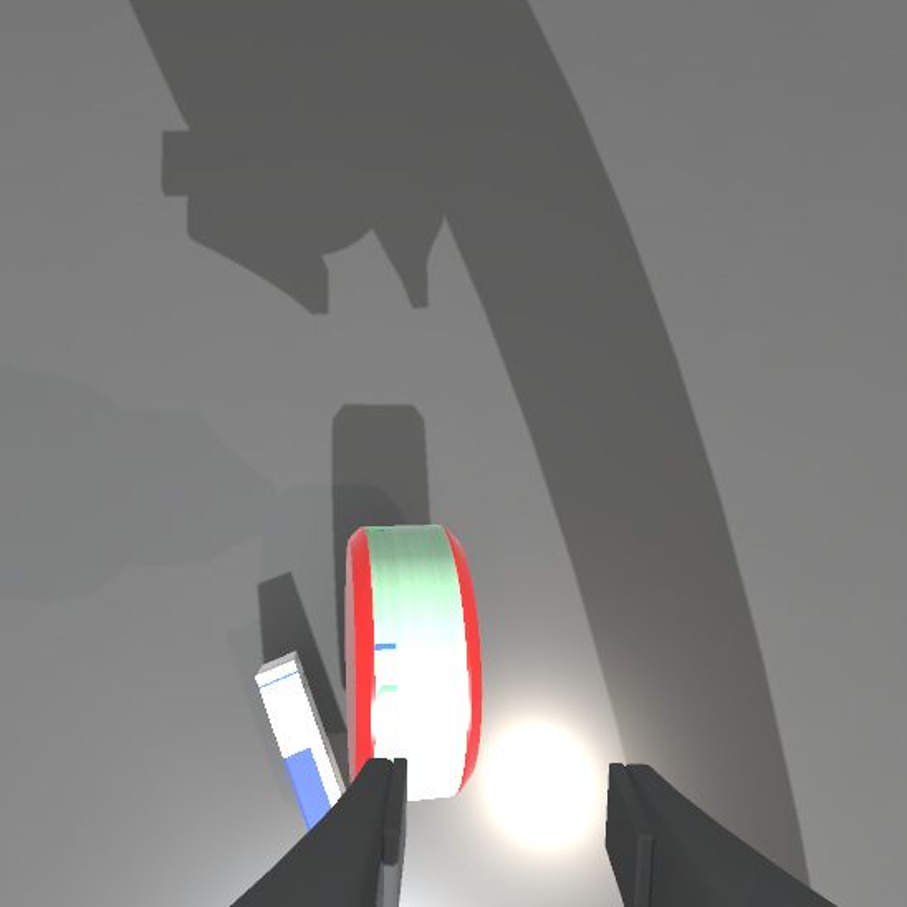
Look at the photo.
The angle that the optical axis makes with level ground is 75 deg.
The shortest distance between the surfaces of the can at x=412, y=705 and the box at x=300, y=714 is 4 mm.
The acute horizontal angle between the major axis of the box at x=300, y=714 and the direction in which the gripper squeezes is 67 deg.
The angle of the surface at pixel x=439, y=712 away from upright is 74 deg.
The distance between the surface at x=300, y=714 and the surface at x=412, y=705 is 58 mm.
